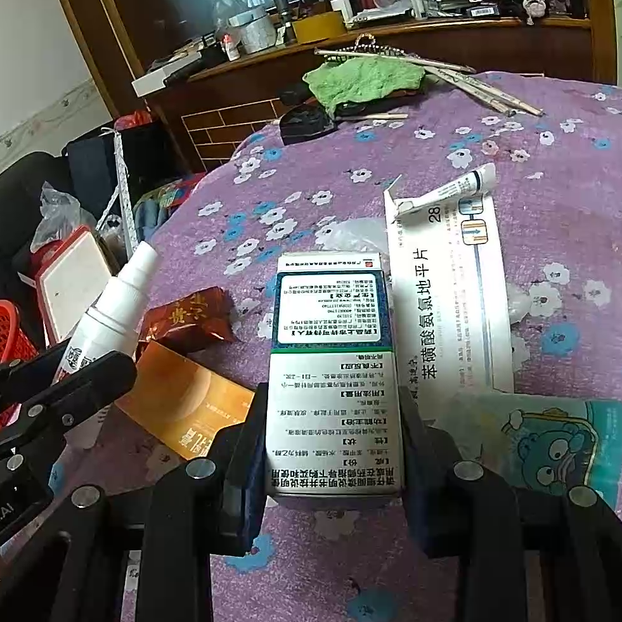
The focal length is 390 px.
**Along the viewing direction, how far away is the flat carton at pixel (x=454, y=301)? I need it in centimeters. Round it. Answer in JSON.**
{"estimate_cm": 16}

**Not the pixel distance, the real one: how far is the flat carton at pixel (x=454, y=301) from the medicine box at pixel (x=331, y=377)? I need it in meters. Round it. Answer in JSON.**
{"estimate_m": 0.08}

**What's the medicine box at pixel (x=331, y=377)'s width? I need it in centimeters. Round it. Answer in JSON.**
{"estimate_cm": 3}

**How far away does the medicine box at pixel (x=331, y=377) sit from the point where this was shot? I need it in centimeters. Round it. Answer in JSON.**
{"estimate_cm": 10}

